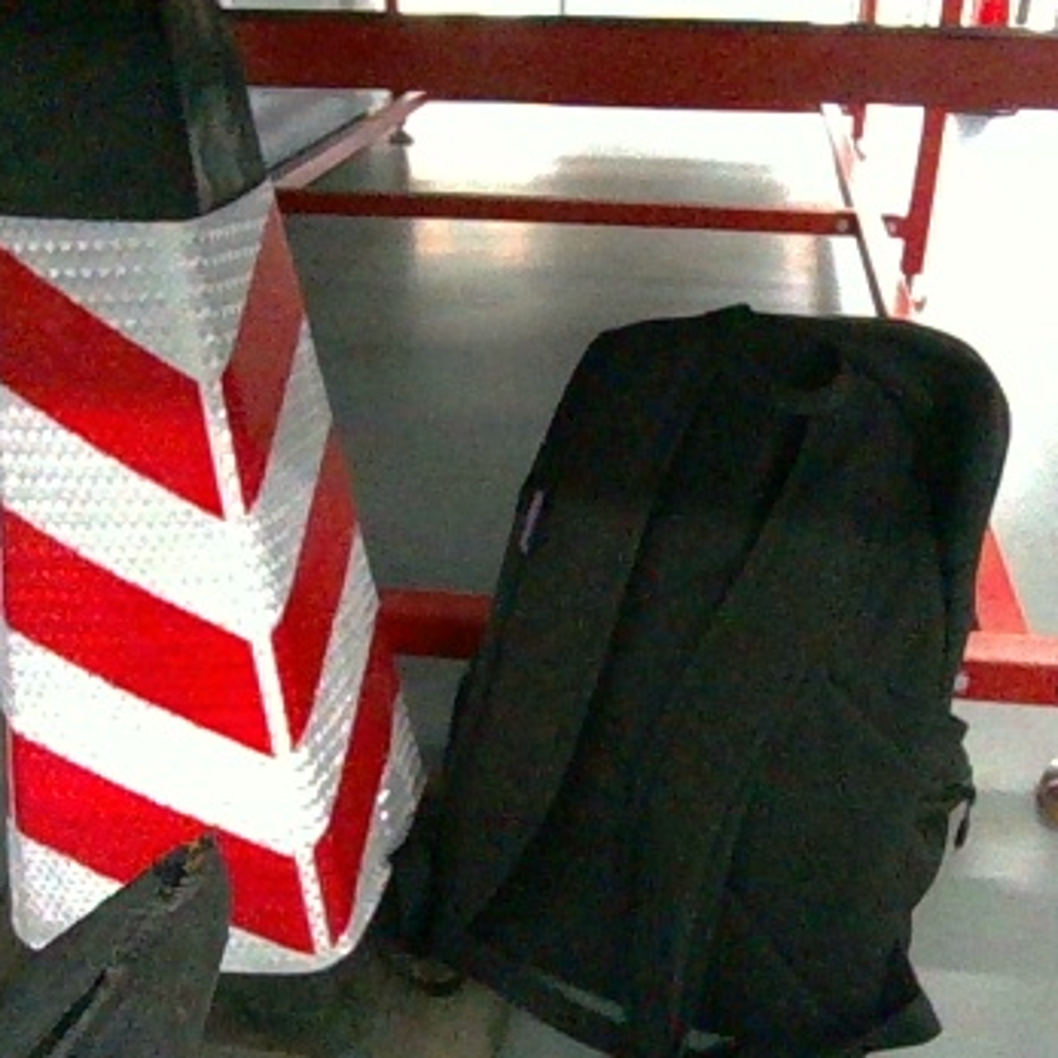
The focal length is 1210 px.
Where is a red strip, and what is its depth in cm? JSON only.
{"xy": [68, 602], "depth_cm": 60.5}
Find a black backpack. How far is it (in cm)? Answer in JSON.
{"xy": [684, 821], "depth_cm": 68.9}
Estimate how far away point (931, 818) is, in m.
0.70
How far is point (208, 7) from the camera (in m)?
0.54
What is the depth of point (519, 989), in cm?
78.2
